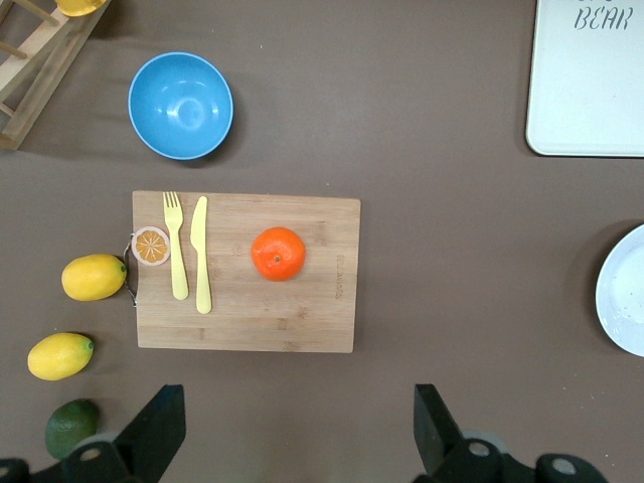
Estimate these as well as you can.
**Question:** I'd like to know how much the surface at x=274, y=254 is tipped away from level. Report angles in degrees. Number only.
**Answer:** 6

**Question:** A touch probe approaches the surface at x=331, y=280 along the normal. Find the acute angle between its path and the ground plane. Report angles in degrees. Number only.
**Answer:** 89

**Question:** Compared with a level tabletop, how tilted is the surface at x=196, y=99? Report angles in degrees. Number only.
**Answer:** 9

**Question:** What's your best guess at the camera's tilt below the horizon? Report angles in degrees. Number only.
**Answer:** 82

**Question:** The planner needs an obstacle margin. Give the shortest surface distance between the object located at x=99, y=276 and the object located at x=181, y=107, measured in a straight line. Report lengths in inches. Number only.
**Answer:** 6.3

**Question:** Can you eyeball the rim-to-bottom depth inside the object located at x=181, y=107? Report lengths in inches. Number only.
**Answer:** 1.5

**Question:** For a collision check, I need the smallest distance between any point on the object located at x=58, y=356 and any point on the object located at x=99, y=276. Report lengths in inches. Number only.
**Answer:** 2.4

